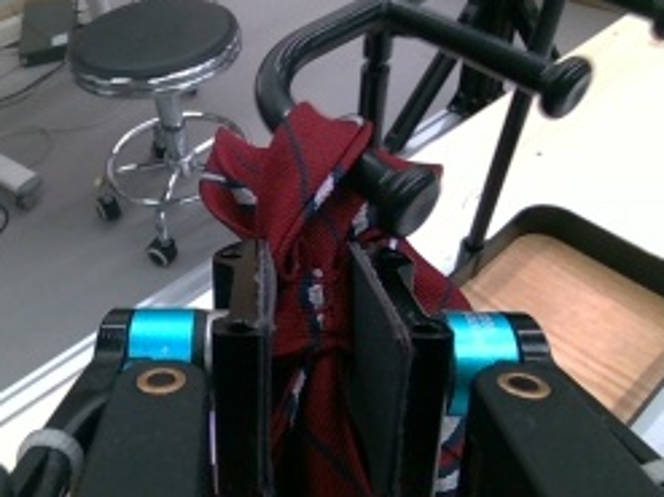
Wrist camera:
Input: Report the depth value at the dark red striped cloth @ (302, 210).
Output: ~0.099 metres
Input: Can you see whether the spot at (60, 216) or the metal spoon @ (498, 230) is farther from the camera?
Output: no metal spoon visible
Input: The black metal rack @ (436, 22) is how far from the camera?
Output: ~0.142 metres
